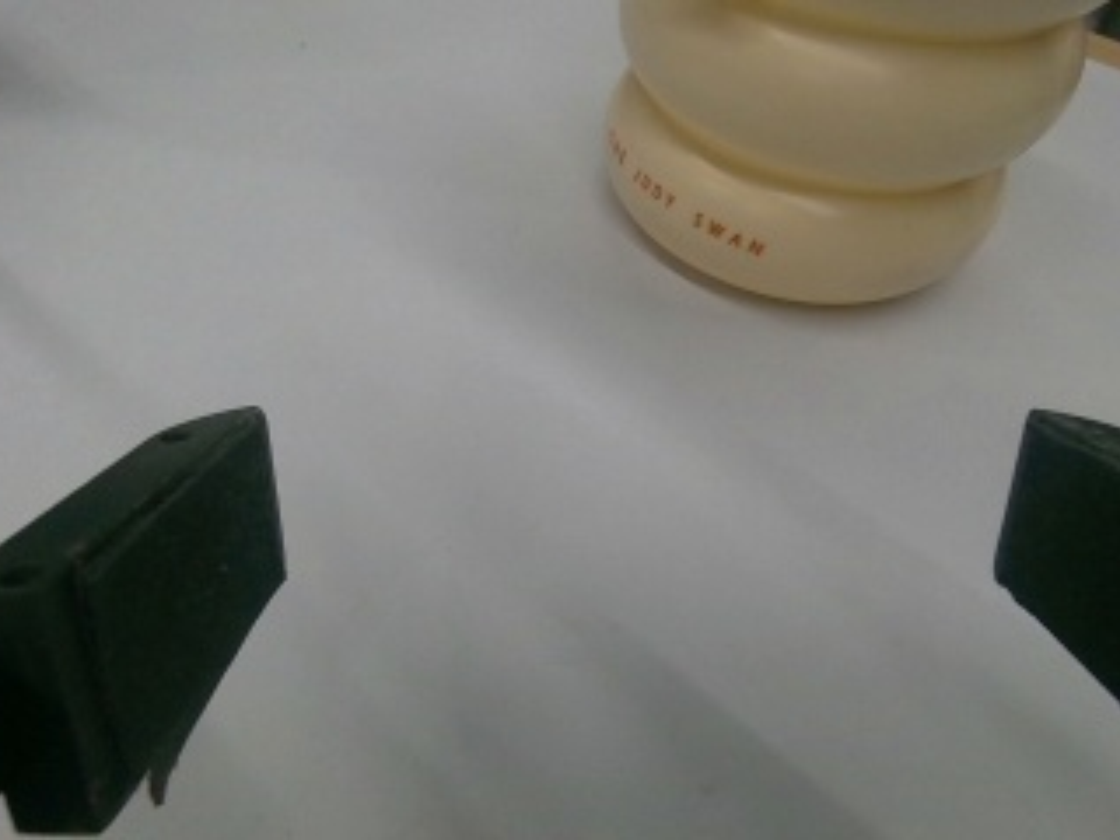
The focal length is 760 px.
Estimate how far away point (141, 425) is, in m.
0.148
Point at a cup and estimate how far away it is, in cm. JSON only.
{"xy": [841, 159], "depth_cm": 14.9}
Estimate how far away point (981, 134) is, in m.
0.148
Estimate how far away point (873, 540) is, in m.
0.148
